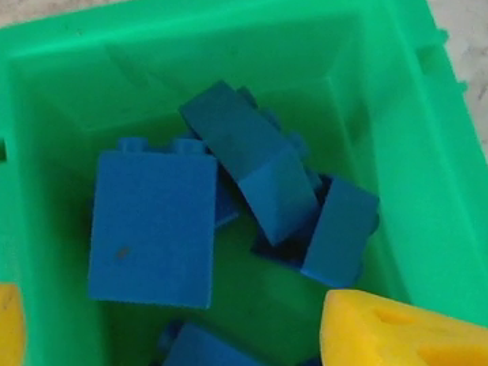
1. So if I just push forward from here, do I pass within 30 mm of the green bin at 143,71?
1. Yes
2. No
1
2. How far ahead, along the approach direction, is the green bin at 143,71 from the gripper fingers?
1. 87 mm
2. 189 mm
1
